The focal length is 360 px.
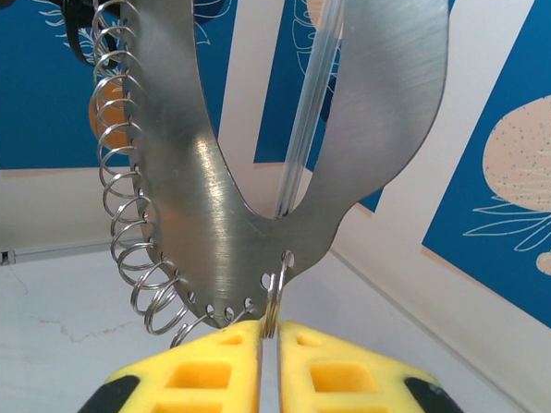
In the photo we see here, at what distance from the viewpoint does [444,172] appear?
2.172 ft

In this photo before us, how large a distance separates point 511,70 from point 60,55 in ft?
2.338

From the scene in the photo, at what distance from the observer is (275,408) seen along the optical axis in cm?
47.0

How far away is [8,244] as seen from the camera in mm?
670

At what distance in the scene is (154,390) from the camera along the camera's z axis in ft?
0.196

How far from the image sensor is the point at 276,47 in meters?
0.795

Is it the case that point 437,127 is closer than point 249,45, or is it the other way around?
point 437,127

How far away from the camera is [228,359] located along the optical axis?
70 mm

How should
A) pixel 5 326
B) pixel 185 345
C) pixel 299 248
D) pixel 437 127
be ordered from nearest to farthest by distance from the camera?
pixel 185 345 → pixel 299 248 → pixel 5 326 → pixel 437 127

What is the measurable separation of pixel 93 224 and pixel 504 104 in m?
0.788

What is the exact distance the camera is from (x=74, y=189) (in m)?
0.695

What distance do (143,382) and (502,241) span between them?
0.658 metres

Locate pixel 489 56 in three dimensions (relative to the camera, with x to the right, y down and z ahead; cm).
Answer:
(34.1, -23.9, 58.5)

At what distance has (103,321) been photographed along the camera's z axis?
1.739 ft

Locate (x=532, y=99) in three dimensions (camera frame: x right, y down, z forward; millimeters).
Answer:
(379, -159, 544)

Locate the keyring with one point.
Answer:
(273,309)

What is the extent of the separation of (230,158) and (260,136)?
0.092 metres

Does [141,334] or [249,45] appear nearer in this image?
[141,334]
